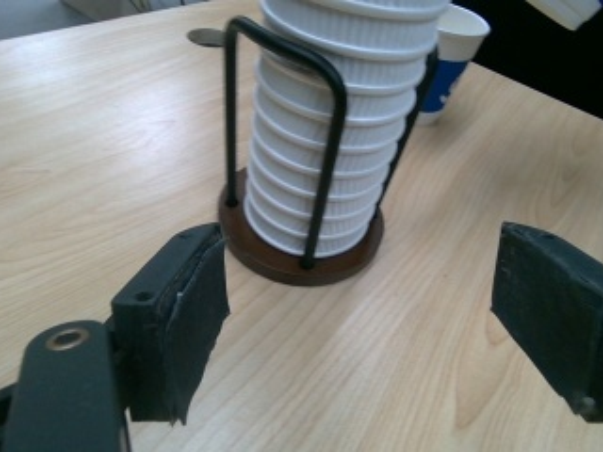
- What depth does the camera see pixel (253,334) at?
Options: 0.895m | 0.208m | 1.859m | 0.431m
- 0.208m
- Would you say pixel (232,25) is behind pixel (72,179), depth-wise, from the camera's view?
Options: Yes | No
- No
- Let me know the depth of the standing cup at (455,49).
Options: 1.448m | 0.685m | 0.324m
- 0.324m
